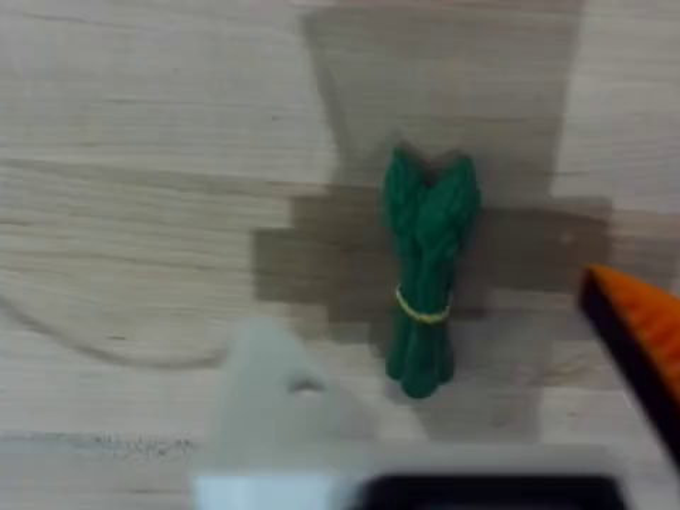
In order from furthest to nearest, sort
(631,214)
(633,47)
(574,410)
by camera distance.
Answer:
(574,410)
(631,214)
(633,47)

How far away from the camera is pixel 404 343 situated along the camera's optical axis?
0.646 feet

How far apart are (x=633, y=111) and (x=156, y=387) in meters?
0.220

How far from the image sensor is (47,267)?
0.202 m

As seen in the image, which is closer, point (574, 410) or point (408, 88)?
point (408, 88)

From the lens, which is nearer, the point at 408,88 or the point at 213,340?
the point at 408,88

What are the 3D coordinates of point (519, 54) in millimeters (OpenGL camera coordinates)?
(57, 63, -162)

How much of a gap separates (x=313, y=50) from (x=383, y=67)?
22 millimetres

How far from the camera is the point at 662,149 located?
0.582ft

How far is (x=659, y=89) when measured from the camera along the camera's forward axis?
167mm

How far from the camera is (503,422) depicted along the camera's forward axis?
247 millimetres

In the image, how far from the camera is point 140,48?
162 millimetres

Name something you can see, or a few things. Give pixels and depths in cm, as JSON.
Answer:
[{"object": "vegetable", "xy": [425, 272], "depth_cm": 17.6}]

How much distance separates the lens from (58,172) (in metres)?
0.183

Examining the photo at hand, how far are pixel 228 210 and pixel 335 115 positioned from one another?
52mm

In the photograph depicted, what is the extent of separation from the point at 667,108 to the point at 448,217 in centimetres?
8.5

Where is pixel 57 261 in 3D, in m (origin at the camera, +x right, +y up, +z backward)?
(-0.108, -0.002, -0.201)

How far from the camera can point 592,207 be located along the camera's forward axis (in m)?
0.189
